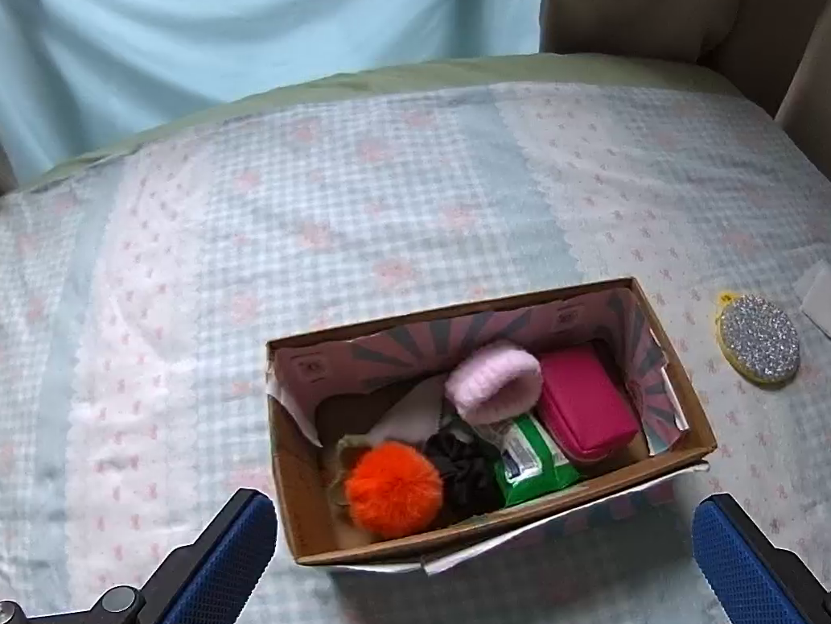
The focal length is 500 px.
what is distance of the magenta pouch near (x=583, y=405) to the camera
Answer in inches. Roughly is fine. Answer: 16 inches
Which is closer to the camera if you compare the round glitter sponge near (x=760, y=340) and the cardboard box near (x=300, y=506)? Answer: The cardboard box
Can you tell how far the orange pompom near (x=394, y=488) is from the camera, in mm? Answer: 343 millimeters
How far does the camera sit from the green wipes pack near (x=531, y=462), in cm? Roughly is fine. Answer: 39 centimeters
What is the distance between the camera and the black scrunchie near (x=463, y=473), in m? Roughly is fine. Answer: 0.38 meters
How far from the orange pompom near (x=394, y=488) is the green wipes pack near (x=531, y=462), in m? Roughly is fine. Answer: 0.11 meters
